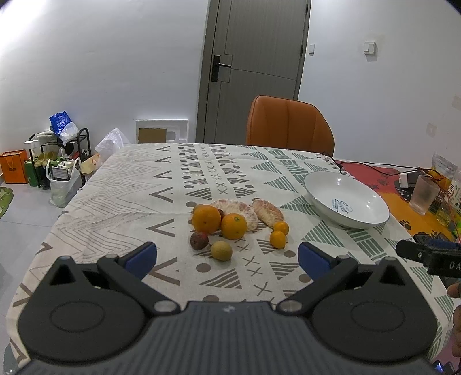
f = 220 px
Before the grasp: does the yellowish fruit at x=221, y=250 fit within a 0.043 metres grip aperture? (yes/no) yes
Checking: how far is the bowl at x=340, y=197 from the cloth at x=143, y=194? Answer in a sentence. The estimated distance from the cloth at x=143, y=194 to the bowl at x=340, y=197 is 0.430 metres.
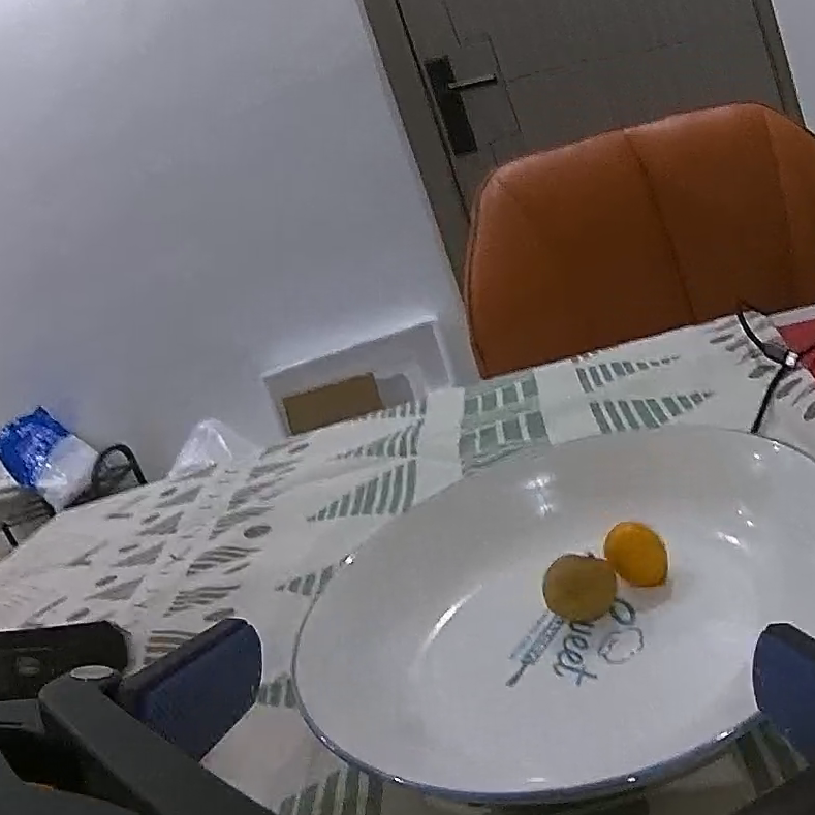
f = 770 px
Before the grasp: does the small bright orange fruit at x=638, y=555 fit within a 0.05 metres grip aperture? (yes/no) yes
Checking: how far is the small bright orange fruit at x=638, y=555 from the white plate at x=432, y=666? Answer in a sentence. The estimated distance from the white plate at x=432, y=666 to the small bright orange fruit at x=638, y=555 is 0.093 metres.
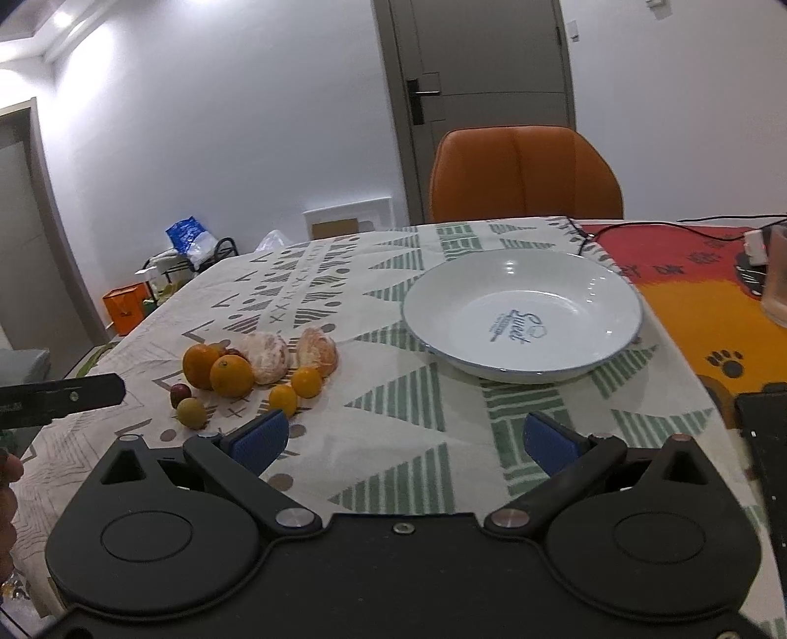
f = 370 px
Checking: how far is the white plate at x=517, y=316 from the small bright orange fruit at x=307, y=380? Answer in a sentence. The estimated distance from the small bright orange fruit at x=307, y=380 to the white plate at x=517, y=316 is 0.199 metres.
